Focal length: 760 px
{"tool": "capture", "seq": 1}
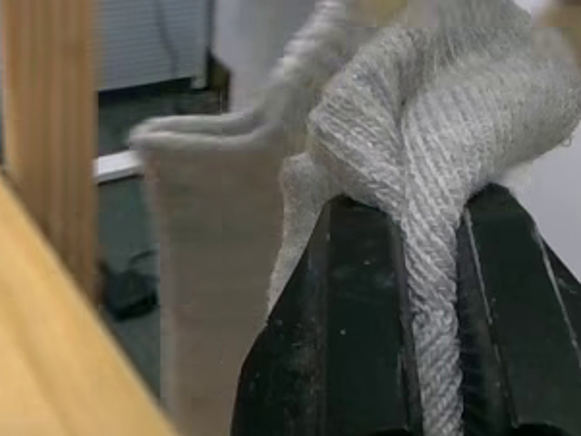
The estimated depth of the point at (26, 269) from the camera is 0.354 m.
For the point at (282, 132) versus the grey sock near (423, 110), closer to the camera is the grey sock near (423, 110).
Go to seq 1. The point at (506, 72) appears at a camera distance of 0.086 m.
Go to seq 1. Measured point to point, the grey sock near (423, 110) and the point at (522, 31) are 0.017 m apart.
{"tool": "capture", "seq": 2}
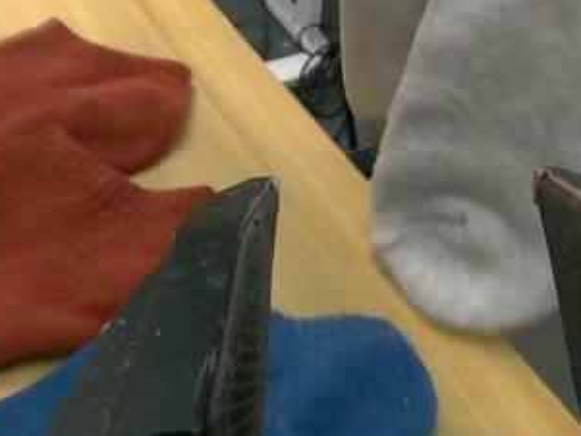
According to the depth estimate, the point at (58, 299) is 0.246 m from the camera.
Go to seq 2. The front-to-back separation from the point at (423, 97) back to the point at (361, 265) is 0.038 m.
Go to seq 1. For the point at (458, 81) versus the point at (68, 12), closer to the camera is the point at (458, 81).
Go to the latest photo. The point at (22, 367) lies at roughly 0.238 m from the camera.
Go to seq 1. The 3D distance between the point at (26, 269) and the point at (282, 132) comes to 0.246 m.
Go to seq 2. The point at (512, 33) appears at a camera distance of 0.198 m.
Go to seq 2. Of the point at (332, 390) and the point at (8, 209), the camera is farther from the point at (8, 209).
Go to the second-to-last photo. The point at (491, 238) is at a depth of 0.074 m.
